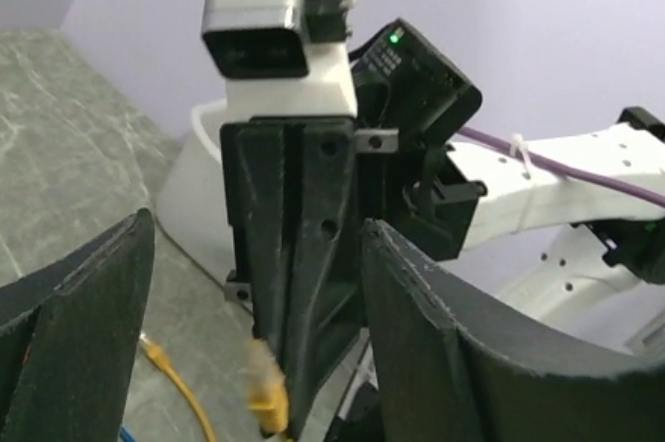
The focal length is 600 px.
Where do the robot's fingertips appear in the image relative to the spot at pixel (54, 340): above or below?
above
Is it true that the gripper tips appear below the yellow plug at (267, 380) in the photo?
no
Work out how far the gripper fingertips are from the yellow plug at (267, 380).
80 mm
